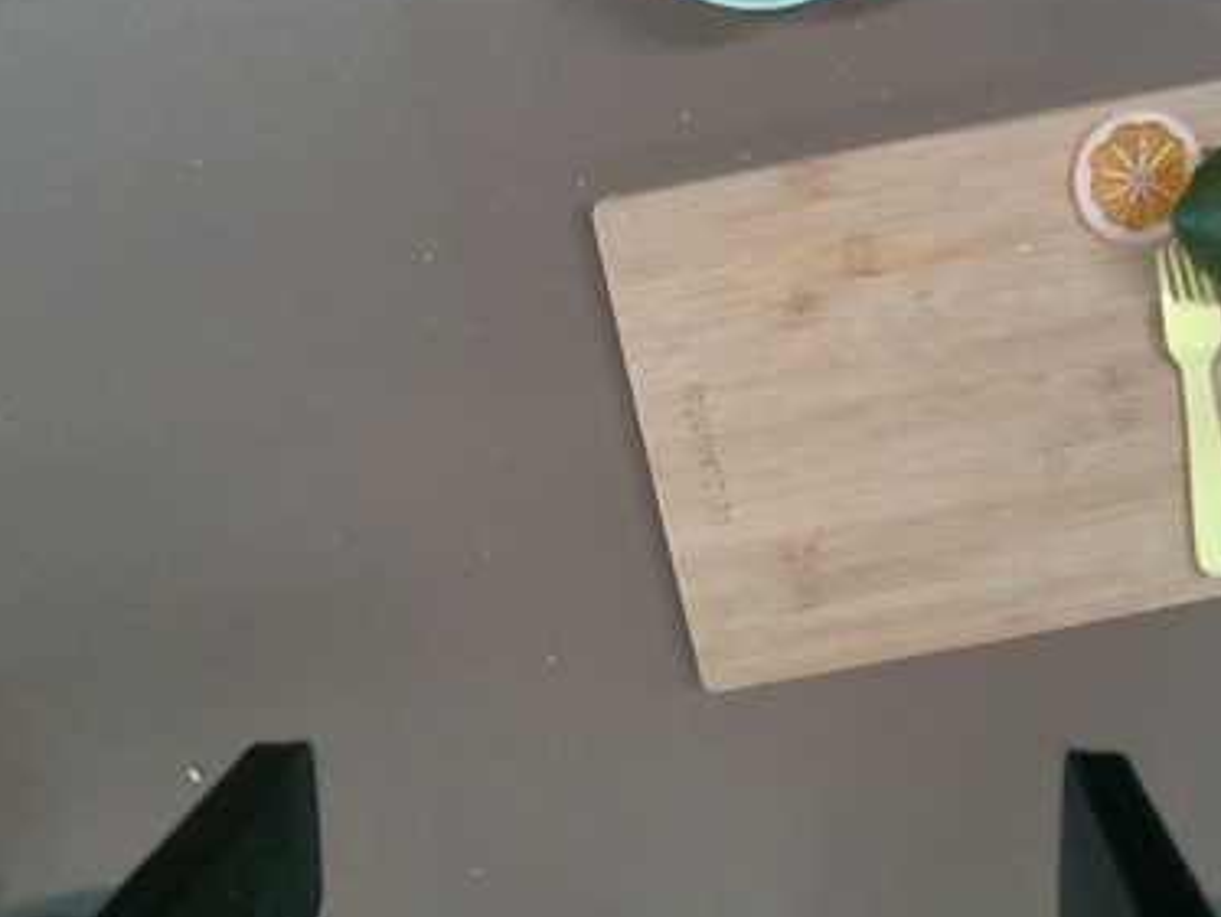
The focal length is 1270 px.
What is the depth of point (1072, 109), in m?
0.542
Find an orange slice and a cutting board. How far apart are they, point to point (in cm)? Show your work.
Orange slice: pixel (1137, 168), depth ≈ 54.2 cm
Cutting board: pixel (902, 380), depth ≈ 56.6 cm
Difference in the image plane ≈ 13.5 cm
Depth difference = 56.6 − 54.2 = 2.4 cm
Straight-line distance = √(difference in the image plane² + depth difference²) = √(13.5² + 2.4²) = 13.7 cm
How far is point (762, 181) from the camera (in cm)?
54.4
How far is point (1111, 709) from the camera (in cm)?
62.1
